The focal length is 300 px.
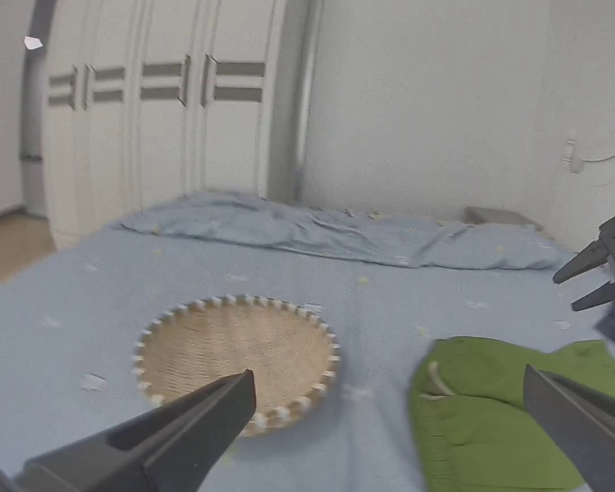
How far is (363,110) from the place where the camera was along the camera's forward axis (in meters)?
1.715

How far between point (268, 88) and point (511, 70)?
155.4 cm

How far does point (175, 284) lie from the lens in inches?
27.98

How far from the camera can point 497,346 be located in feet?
1.423

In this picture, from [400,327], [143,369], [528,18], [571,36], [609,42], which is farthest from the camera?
[528,18]

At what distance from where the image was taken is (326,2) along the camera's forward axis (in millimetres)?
1513

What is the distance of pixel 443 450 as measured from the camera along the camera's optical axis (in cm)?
28.5

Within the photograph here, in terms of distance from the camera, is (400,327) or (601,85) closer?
(400,327)

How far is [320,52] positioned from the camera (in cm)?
163.4

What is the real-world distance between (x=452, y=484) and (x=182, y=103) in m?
1.660

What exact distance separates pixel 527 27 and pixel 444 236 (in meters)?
1.735

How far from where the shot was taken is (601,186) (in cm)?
85.9

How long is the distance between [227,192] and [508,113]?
5.873 feet

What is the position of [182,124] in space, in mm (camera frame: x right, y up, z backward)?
(-639, 580, -1399)

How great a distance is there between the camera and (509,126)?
1554 millimetres

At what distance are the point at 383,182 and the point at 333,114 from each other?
54.6 cm

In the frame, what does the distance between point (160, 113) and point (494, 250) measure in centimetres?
163.6

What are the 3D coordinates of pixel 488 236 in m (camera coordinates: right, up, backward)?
(0.658, 0.030, -0.947)

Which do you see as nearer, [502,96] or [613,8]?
[613,8]

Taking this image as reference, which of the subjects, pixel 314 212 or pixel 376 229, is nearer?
pixel 376 229

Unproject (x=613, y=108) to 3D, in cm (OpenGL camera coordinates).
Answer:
(130.1, 61.5, -75.8)

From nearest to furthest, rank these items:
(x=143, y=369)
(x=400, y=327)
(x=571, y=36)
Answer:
(x=143, y=369)
(x=400, y=327)
(x=571, y=36)

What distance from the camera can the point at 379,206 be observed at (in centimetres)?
188.8
